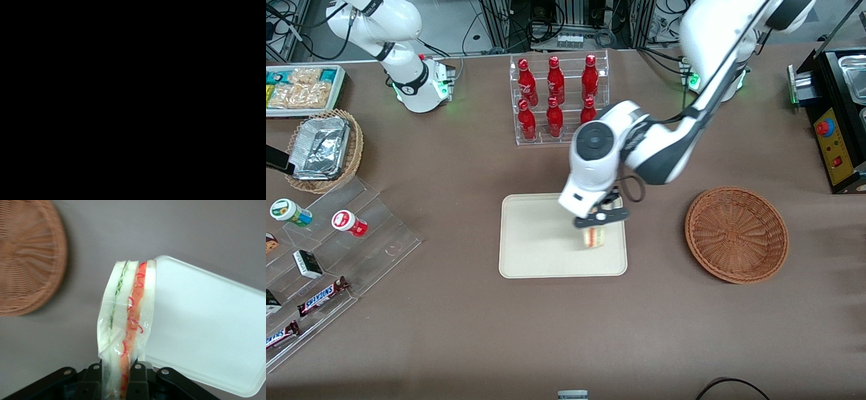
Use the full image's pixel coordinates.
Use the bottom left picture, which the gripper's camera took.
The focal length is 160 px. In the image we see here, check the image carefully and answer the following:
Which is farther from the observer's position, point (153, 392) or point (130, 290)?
point (130, 290)

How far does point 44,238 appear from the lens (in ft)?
1.17

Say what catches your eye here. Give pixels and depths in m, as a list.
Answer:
- basket [27, 254]: 0.366 m
- sandwich [126, 320]: 0.138 m
- tray [208, 325]: 0.397 m

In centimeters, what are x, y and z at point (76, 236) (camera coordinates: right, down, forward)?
(-13.2, -15.1, 36.9)

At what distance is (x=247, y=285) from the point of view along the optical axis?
376 millimetres

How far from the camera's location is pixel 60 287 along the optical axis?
15.47 inches

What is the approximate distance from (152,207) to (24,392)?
0.38m

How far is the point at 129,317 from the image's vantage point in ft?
0.46

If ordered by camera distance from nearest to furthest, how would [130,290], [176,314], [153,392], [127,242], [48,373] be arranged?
[153,392], [130,290], [127,242], [176,314], [48,373]

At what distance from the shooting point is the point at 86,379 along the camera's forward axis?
0.10 meters

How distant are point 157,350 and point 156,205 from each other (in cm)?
34.0

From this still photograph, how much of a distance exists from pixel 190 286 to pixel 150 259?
0.12 m

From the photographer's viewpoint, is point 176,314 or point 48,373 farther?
point 48,373

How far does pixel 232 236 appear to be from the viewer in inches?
14.07

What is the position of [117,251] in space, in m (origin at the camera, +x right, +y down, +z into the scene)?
(-0.038, -0.117, 0.373)

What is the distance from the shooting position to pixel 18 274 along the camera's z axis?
1.235ft

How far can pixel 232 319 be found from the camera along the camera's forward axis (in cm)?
39.2

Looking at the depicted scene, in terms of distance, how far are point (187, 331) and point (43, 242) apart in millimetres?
398
